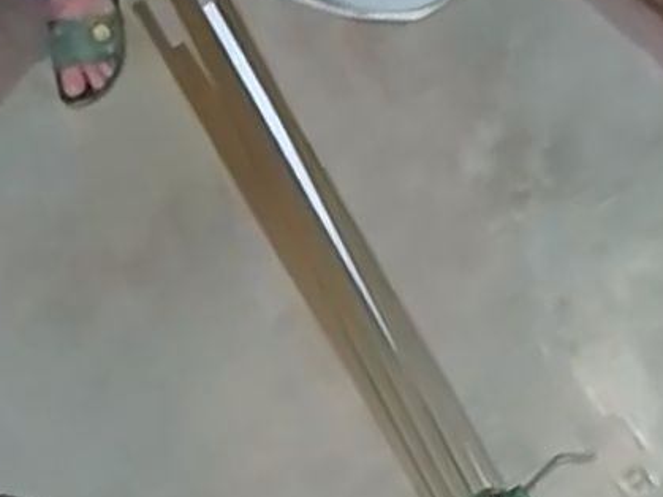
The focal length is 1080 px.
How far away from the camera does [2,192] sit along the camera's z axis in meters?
1.48

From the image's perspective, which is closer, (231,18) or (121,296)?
(121,296)

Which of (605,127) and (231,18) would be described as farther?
(231,18)

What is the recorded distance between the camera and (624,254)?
54.55 inches

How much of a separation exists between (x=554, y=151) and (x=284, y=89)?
39.8cm

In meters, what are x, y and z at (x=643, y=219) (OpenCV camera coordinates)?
(0.402, -0.038, 1.377)

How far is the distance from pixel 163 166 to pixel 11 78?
0.35 m

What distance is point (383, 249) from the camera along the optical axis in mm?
1487

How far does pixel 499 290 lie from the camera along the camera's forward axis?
4.663ft

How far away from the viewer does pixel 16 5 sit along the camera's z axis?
1.62 m

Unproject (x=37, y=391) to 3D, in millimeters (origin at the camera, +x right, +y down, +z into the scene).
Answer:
(-360, 173, 1382)

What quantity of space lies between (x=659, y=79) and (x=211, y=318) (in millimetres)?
647

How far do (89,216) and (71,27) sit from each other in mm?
277

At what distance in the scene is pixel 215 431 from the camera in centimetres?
139.7

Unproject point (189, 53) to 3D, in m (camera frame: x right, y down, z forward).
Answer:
(-0.202, -0.280, 1.542)

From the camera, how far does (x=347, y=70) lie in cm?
153.7

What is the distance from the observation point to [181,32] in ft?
5.18

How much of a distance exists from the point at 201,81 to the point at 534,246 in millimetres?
522

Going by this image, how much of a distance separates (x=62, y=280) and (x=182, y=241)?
15.9 centimetres

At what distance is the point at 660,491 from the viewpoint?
1.24 m
